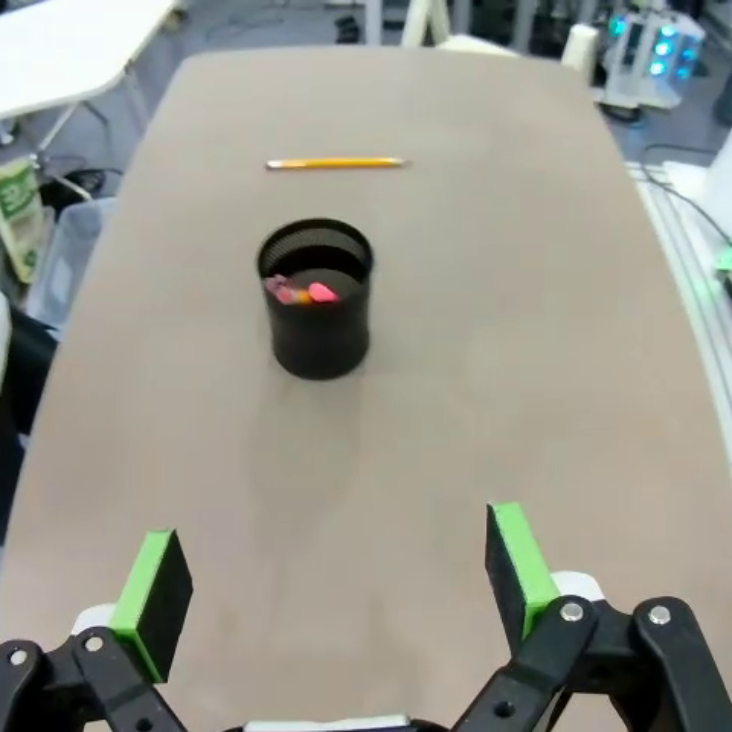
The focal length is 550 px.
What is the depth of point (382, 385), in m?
0.44
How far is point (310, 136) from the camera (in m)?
0.61
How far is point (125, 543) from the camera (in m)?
0.38
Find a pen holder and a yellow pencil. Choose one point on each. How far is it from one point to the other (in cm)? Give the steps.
Pen holder: at (319, 339), depth ~ 39.2 cm
Yellow pencil: at (316, 163), depth ~ 57.1 cm
Difference in the image plane ~ 20.6 cm
Depth difference = 57.1 - 39.2 = 17.9 cm
Straight-line distance = sqrt(difference in the image plane**2 + depth difference**2) = sqrt(20.6**2 + 17.9**2) = 27.3 cm
